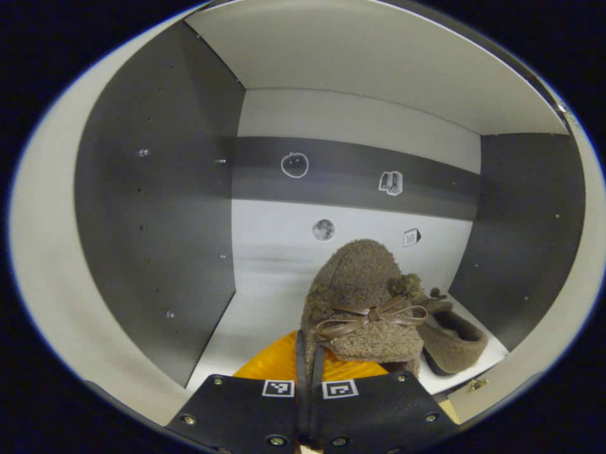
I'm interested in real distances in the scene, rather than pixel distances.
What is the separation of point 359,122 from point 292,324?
40.8 centimetres

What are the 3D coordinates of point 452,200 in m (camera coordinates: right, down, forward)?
(0.308, -0.064, 0.330)

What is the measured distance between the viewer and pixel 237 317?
305 mm

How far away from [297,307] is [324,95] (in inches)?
17.38

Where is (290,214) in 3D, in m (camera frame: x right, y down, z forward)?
(-0.021, -0.024, 0.342)

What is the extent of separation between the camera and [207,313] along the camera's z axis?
0.23 m

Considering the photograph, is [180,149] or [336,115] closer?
[180,149]

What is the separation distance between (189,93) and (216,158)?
0.385 ft

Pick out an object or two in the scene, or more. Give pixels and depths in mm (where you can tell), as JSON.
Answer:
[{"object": "fuzzy brown shoe", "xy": [360, 302]}, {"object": "white shelf", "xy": [259, 309], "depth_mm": 337}]

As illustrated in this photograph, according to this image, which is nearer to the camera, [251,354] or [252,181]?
[251,354]

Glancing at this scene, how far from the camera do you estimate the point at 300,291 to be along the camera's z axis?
0.39 m

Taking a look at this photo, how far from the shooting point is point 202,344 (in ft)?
0.67

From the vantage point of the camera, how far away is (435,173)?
316 millimetres

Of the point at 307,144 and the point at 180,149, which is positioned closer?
the point at 180,149

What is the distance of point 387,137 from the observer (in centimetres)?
30.1

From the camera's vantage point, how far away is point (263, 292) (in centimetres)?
38.6

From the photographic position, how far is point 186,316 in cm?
17.2

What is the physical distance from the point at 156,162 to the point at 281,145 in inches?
9.05
